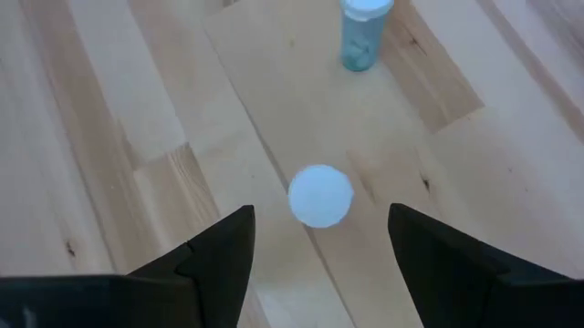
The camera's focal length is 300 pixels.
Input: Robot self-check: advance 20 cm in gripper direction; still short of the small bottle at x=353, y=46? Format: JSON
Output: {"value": false}
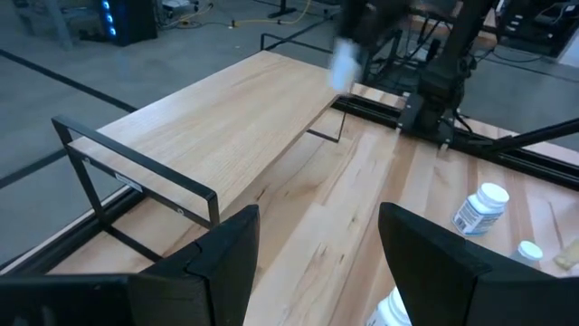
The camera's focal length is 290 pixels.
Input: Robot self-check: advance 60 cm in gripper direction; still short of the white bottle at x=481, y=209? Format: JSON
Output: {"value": false}
